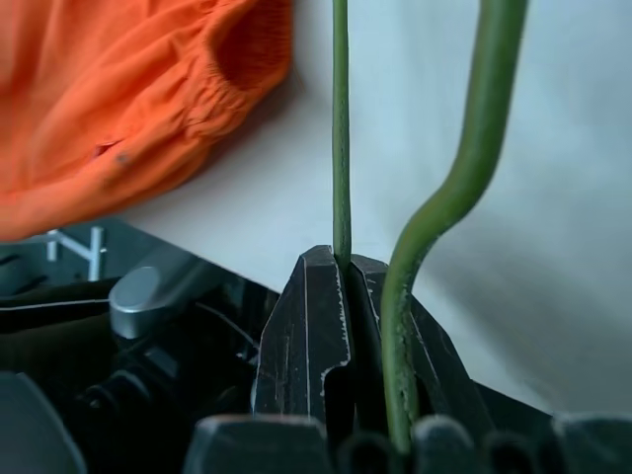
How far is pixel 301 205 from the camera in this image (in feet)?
0.54

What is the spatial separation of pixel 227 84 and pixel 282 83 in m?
0.03

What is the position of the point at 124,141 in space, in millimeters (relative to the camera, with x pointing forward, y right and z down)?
(170, -81, -40)

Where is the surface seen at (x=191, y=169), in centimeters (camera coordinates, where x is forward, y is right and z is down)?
(17.2, -5.3, -2.8)

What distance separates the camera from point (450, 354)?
6.2 cm

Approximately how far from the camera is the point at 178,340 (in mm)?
402

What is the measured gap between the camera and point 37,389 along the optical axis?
0.30 m

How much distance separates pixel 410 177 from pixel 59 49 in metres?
0.24

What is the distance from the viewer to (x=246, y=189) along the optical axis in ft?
0.60

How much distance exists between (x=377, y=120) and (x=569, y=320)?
0.09 meters

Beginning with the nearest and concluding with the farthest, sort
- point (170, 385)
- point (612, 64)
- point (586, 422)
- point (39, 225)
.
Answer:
point (586, 422) → point (612, 64) → point (39, 225) → point (170, 385)

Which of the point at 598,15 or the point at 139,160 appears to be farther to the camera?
the point at 139,160

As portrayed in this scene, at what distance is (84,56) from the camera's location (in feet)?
0.74

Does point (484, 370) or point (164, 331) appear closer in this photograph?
point (484, 370)

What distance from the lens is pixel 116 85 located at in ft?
0.61

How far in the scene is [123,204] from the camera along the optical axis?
186 mm

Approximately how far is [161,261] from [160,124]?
0.34 metres

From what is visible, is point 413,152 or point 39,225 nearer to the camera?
point 413,152

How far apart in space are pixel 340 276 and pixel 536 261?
0.266ft

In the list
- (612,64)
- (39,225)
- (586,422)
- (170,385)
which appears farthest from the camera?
(170,385)

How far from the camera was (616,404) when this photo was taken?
11.5 centimetres

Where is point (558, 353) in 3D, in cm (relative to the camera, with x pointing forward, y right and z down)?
(12.2, 7.8, 3.8)

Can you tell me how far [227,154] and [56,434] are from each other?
24.3 centimetres
